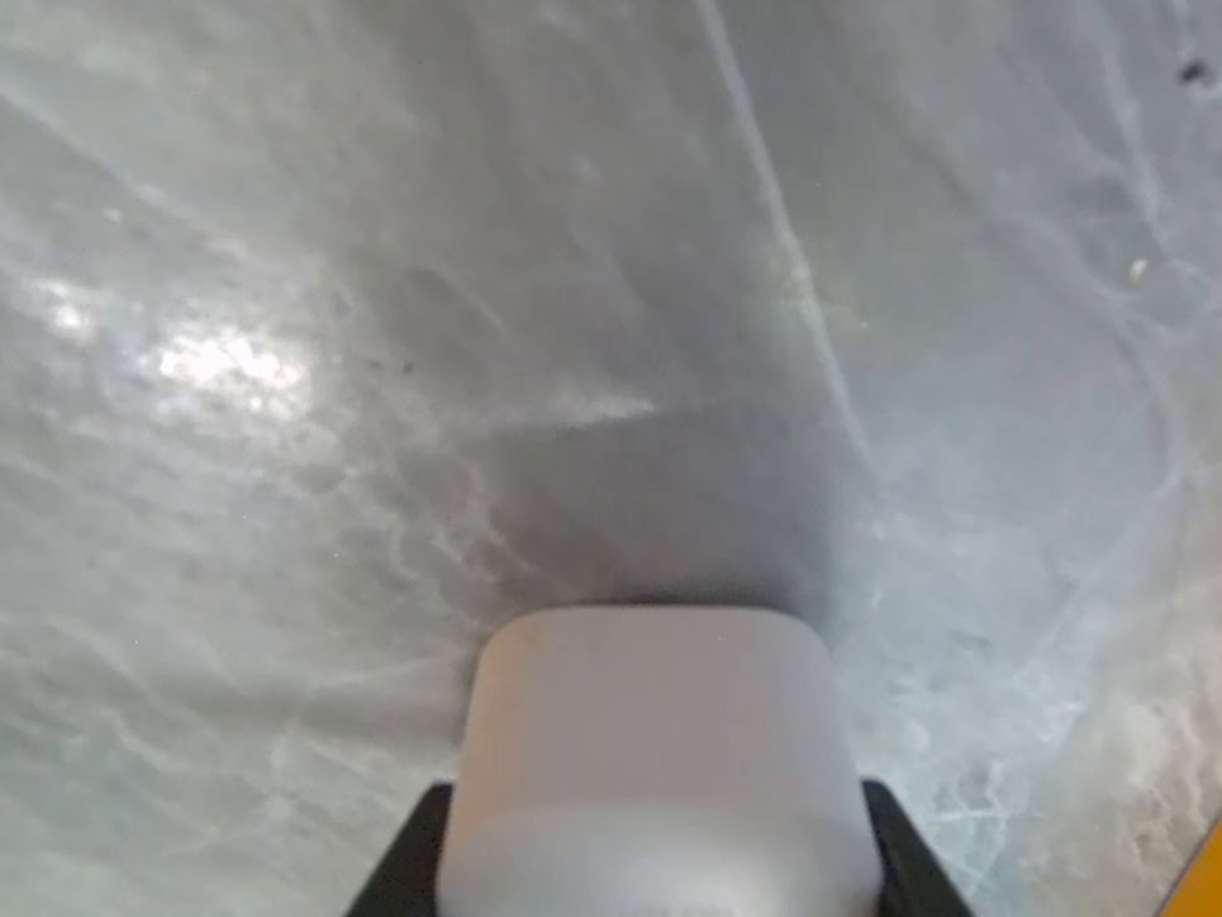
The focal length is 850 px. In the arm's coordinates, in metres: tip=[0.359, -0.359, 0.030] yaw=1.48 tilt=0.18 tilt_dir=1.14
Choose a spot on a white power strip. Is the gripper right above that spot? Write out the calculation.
White power strip: pixel (652, 783)
Spot straight below the gripper: (663, 829)
Error right in the image ≈ -0.003 m
Error up in the image ≈ 0.022 m
Image right, in the arm's axes = (cos(yaw), sin(yaw)) = (cos(1.48), sin(1.48)) = (0.091, 0.996)
Image up, in the arm's axes = (-sin(yaw), cos(yaw)) = (-0.996, 0.091)
Move = error right · image right + error up · image up = -0.003 · (0.091, 0.996) + 0.022 · (-0.996, 0.091) = (-0.022, -0.001) m
New position = tip + move = (0.359, -0.359) + (-0.022, -0.001) = (0.337, -0.360) m
Distance to move = √((-0.022)² + (-0.001)²) = 0.022 m
Lined up (within 0.02 m)? 0.022 ≥ 0.02, so no
